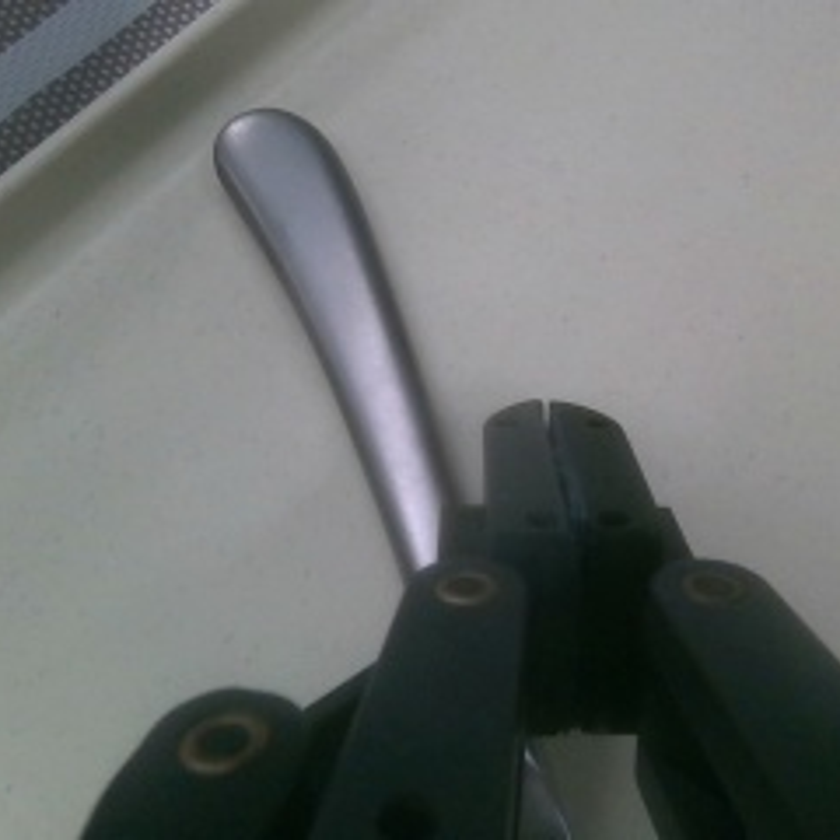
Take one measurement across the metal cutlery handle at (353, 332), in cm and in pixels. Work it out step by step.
Physical size ~ 1.4 cm
Edges: (315, 350), (398, 312)
Size in the image = sqrt((398 - 315)**2 + (350 - 312)**2) = 91 px
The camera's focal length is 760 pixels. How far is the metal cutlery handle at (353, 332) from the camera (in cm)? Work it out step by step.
Depth = focal length * physical size / size in the image = 760 * 1.4 / 91 = 11.7 cm
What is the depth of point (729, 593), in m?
0.070
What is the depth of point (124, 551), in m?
0.111
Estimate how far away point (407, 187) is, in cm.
12.8
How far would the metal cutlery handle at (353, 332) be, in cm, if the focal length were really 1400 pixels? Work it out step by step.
Depth = focal length * physical size / size in the image = 1400 * 1.4 / 91 = 21.5 cm
